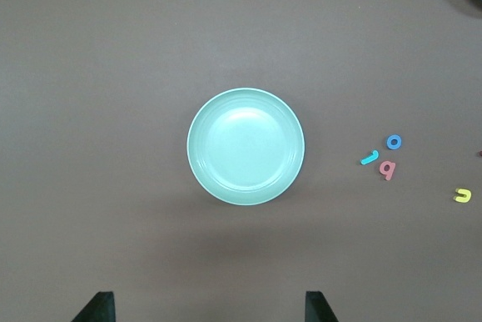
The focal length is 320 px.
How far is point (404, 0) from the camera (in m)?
0.52
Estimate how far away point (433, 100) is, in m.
0.54
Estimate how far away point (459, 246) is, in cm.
58.5
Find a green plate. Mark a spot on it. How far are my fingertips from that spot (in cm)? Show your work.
Where the fingertips would meet: pixel (211, 298), depth: about 16.4 cm
Green plate: pixel (246, 141), depth: about 56.1 cm
Ahead = object depth - fingertip depth = 56.1 - 16.4 = 39.7 cm
Right of the fingertips: about 3.7 cm
Down from the fingertips: about -12.3 cm
Distance = sqrt(ahead^2 + right^2 + down^2) = sqrt(39.7^2 + 3.7^2 + (-12.3)^2) = 41.7 cm
